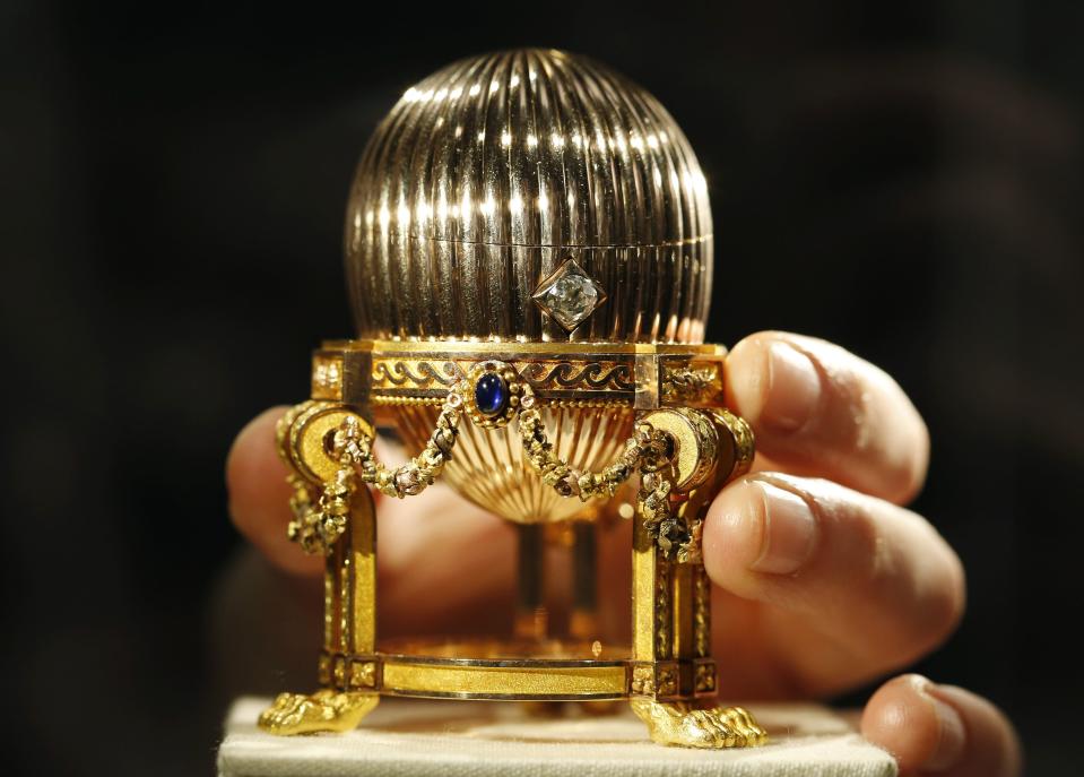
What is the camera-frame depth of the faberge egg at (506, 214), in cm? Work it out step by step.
Edges: (345, 214), (711, 214)
True size parallel to the image plane ≈ 4.1 cm
Apparent size = 711 - 345 = 366 px
Focal length ≈ 2820 px
Depth = focal length · true size / apparent size = 2820 · 4.1 / 366 = 31.6 cm
